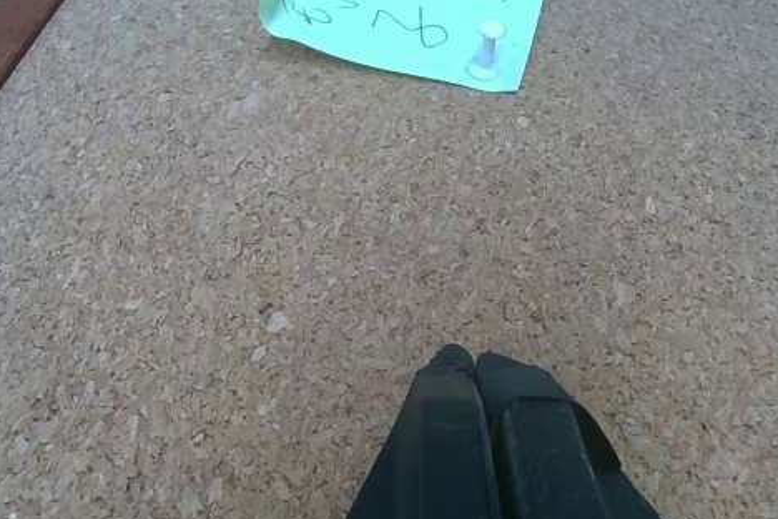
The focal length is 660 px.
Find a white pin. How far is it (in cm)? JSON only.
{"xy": [482, 65], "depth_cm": 16.2}
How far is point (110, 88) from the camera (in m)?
0.16
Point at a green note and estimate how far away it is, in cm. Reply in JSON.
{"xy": [373, 17], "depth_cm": 17.7}
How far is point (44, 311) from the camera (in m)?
0.12
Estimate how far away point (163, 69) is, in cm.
16.4
